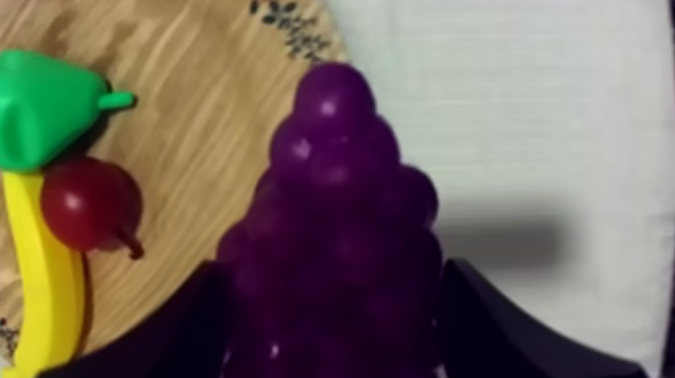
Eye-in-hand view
What's the depth of the spot at pixel (419, 75) in this frame?

about 26 cm

i need the depth for the wooden board at (186, 82)

about 27 cm

How far is the spot at pixel (28, 341) from where the picture was taken?

about 26 cm

how far away is the spot at pixel (36, 233) from the camera in this shot

about 25 cm

Could you tell me how far apart the spot at pixel (28, 341) and the wooden board at (186, 82) really are?

about 18 cm

How far away does the spot at pixel (186, 267) sit from the point where this was shot?

about 28 cm

Give me the range from the camera to the spot at pixel (138, 156).

about 27 cm

